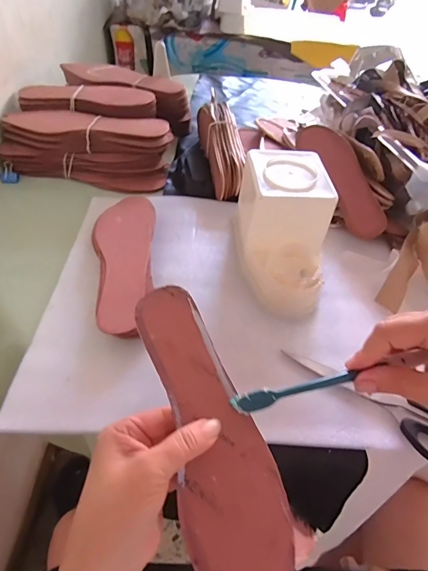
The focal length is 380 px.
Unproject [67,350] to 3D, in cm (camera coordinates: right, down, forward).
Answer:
(-15.8, 7.0, 40.6)

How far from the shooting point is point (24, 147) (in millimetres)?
620

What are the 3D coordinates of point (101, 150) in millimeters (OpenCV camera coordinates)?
(-184, -222, 619)

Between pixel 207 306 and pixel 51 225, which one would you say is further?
pixel 51 225

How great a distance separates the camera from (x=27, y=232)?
54.7 cm

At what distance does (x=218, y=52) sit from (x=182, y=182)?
2.338 ft

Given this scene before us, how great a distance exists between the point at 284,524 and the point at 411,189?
0.458 meters

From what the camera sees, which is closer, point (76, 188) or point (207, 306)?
point (207, 306)

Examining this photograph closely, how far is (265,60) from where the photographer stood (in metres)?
1.105

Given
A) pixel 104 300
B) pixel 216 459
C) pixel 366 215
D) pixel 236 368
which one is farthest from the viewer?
pixel 366 215

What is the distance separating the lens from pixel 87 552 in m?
0.221

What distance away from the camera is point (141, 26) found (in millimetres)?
1056

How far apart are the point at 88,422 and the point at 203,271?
8.63 inches

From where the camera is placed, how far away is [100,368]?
391 millimetres

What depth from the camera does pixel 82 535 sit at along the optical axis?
22.5 centimetres

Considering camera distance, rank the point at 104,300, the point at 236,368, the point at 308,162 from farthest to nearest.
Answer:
the point at 308,162
the point at 104,300
the point at 236,368

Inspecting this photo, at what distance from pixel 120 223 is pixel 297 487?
0.394 metres

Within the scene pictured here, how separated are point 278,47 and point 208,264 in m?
0.897

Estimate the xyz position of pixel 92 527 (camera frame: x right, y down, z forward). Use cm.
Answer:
(-7.2, 14.4, 22.6)

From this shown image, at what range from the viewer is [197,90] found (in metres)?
0.894

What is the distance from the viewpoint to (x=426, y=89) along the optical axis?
72.5 centimetres

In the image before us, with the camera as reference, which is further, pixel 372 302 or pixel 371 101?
pixel 371 101

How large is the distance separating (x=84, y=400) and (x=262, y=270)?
24.6 cm
